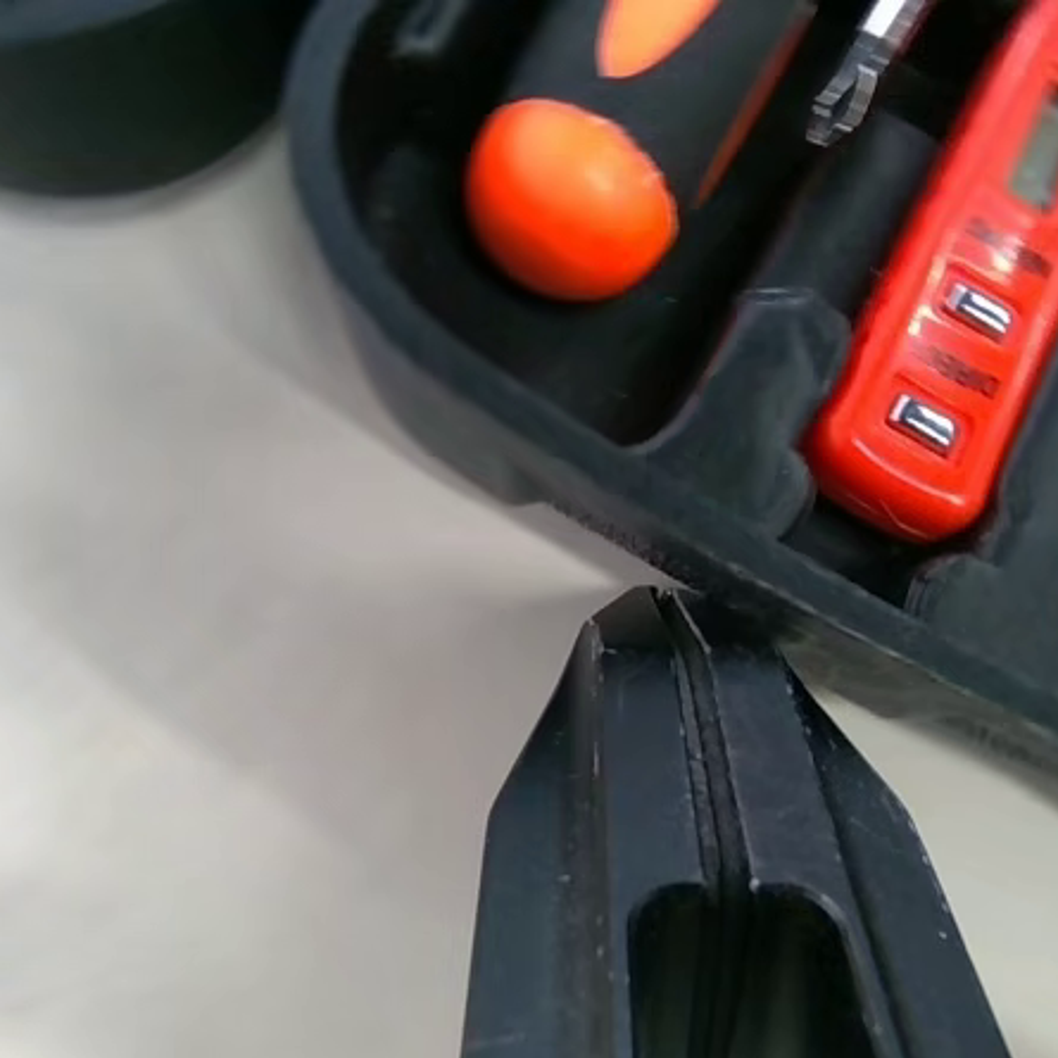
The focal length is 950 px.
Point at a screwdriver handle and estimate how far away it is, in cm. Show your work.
Pixel: (574, 196)
Opposite edges: (518, 61), (720, 172)
Size in pixels = √((720 − 518)² + (172 − 61)²) = 230 px
Physical size ≈ 2.4 cm
Depth = focal length × physical size / size in pixels = 950 × 2.4 / 230 = 9.9 cm
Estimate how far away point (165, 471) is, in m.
0.10
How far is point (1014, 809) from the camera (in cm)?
10.7
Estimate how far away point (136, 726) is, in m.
0.09
